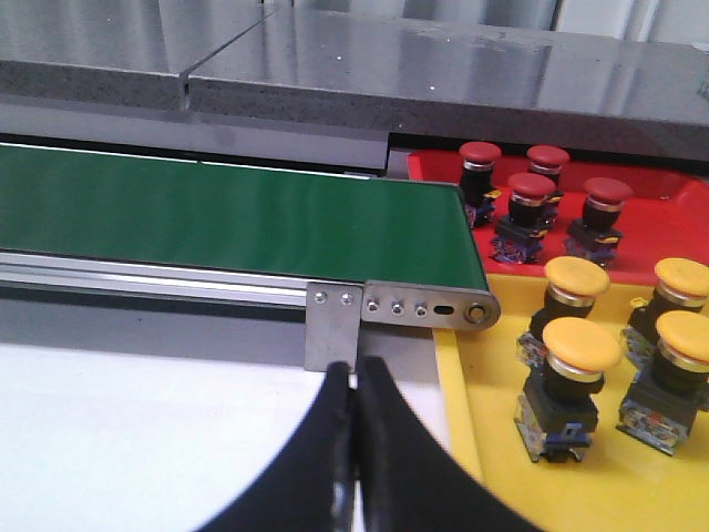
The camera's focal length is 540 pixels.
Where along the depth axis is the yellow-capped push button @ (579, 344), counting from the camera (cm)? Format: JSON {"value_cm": 27.0}
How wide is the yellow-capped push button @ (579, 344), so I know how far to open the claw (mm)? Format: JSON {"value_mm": 34}
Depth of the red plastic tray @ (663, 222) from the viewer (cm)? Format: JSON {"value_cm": 57.6}
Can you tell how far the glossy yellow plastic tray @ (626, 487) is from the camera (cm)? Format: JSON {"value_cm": 29.2}
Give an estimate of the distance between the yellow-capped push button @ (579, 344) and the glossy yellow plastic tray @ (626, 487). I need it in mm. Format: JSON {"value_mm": 88}
